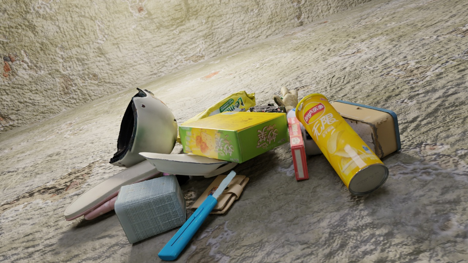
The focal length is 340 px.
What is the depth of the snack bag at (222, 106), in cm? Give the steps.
Edge pixels: (186, 121), (255, 105)
Physical size ≈ 21.4 cm
Size in pixels = √((255 − 186)² + (121 − 105)²) = 71 px
Distance from the camera = focal length × physical size / size in pixels = 340 × 21.4 / 71 = 102.5 cm
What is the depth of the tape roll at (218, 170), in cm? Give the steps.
Edge pixels: (205, 177), (236, 162)
Physical size ≈ 8.0 cm
Size in pixels = √((236 − 205)² + (177 − 162)²) = 34 px
Distance from the camera = focal length × physical size / size in pixels = 340 × 8.0 / 34 = 80.0 cm
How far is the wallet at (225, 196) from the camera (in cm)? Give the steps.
Edge pixels: (191, 209), (249, 178)
Physical size ≈ 13.2 cm
Size in pixels = √((249 − 191)² + (209 − 178)²) = 66 px
Distance from the camera = focal length × physical size / size in pixels = 340 × 13.2 / 66 = 68.0 cm
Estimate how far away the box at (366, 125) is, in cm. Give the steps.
Edge pixels: (338, 100), (388, 155)
Physical size ≈ 14.8 cm
Size in pixels = √((388 − 338)² + (155 − 100)²) = 74 px
Distance from the camera = focal length × physical size / size in pixels = 340 × 14.8 / 74 = 68.0 cm
